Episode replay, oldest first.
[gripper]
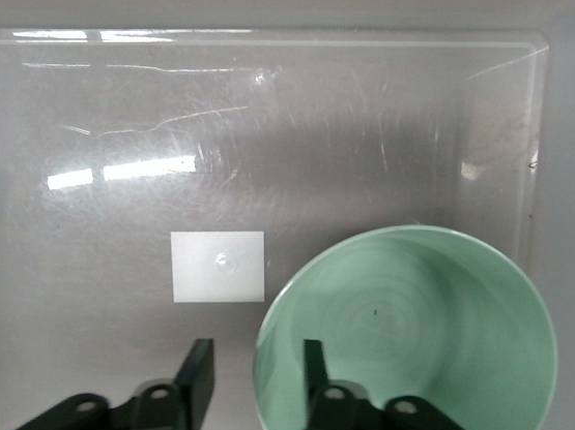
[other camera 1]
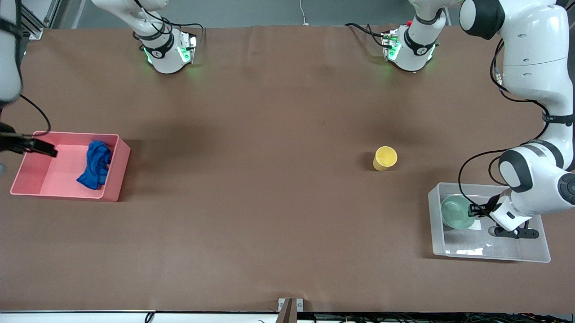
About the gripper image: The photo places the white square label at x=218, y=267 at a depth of 7.9 inches.
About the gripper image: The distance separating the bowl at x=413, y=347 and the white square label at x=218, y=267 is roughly 4.3 inches.
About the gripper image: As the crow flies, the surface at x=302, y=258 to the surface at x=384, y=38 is 4.3 inches.
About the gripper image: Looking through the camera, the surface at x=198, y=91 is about 7.4 inches away.
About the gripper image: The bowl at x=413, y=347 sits 8.2 inches from the camera.
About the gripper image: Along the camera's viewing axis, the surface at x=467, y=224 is 7.9 inches out.
